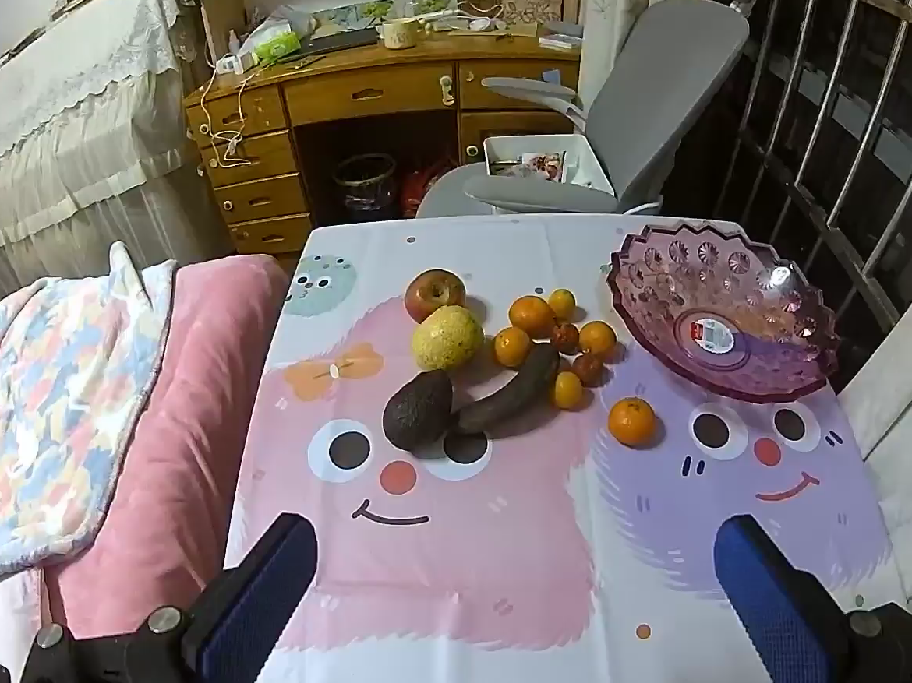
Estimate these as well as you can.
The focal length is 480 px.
**Suppose the robot spins its wrist half a turn around the camera's viewing axis. Would the apple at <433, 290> then appear right or left of the orange at <631, 420>?
A: left B: right**
B

**If the image were cropped to keep only x >= width / 2, would the orange at <631, 420> be cut out?
A: yes B: no**
B

**Sweeping your gaze up the frame from its lower edge, which would you notice first, the apple or the orange at <631, 420>?
A: the orange B: the apple**
A

**Scanning the photo bottom row first and moving up, which gets encountered earlier, the orange at <631, 420> or the apple?
A: the apple B: the orange**
B

